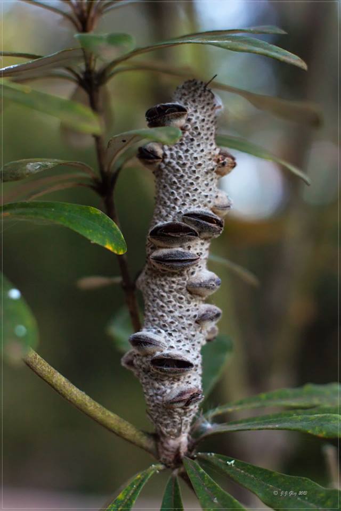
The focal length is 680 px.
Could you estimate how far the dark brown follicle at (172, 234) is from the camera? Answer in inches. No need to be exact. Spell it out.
Nine inches.
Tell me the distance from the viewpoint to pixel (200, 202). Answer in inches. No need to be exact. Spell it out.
Nine inches.
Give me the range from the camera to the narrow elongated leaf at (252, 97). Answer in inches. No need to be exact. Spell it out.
Eleven inches.
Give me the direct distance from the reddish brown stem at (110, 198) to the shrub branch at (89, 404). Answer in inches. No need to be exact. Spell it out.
Three inches.
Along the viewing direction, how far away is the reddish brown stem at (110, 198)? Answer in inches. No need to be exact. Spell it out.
Ten inches.
